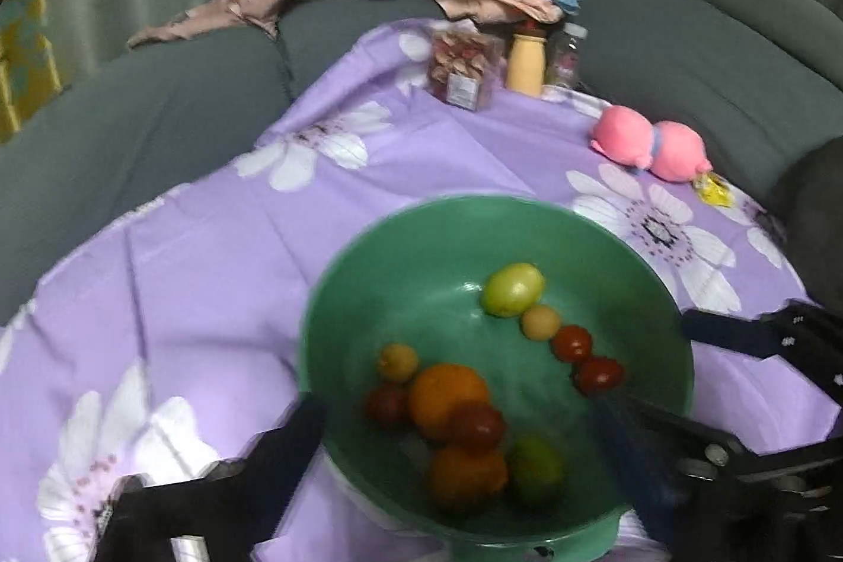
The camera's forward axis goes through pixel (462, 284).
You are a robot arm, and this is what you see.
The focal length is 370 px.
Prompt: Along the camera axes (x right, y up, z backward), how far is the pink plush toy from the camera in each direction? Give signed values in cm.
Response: [28.1, 19.9, -41.6]

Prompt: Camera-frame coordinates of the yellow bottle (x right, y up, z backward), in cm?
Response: [11.1, 40.6, -54.3]

